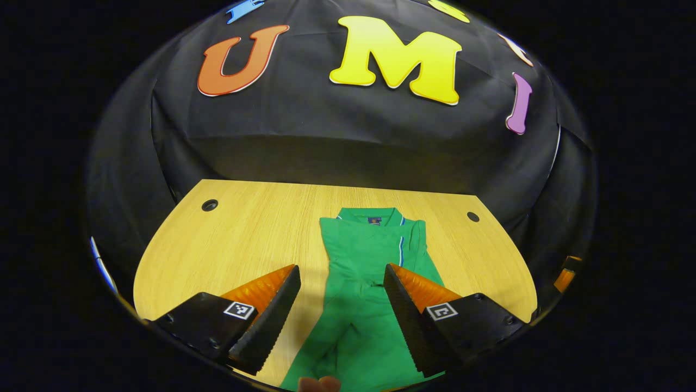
Q1. dist the spot at pixel (230, 189) to the spot at pixel (261, 248), in m? Number only.
A1. 0.269

Q2. Give me the range from the camera to the spot at pixel (442, 306). [m] Number only.
A2. 0.065

Q3. Would you say the spot at pixel (261, 248) lies more than 0.4 metres from where the camera is?
A3. no

Q4. Estimate, in the real 3D scene, the distance from the spot at pixel (297, 233) to the spot at pixel (314, 139). [m] Number only.
A4. 0.257

Q5. closer one? the spot at pixel (297, 233) / the spot at pixel (210, 166)
A5. spot at pixel (297, 233)

